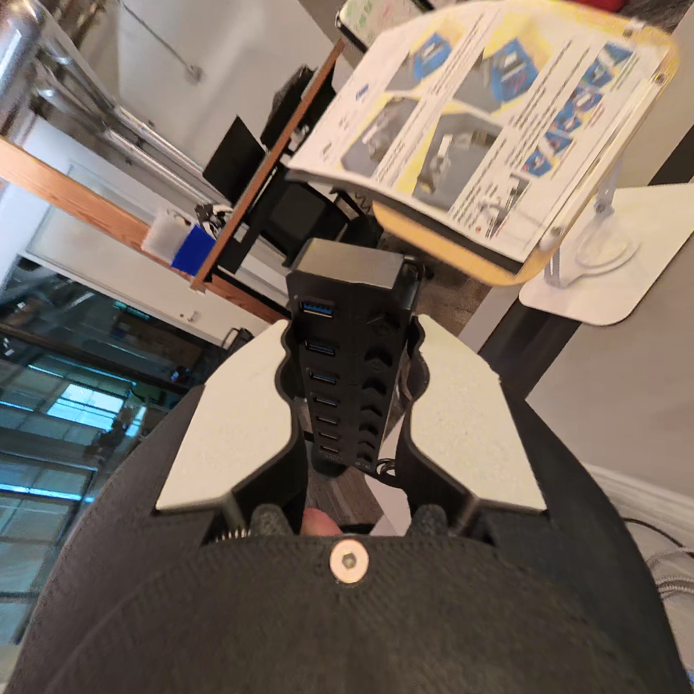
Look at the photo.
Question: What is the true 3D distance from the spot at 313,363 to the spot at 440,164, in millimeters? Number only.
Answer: 378

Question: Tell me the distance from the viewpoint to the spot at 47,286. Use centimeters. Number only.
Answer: 344

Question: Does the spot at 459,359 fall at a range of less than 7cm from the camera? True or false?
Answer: false

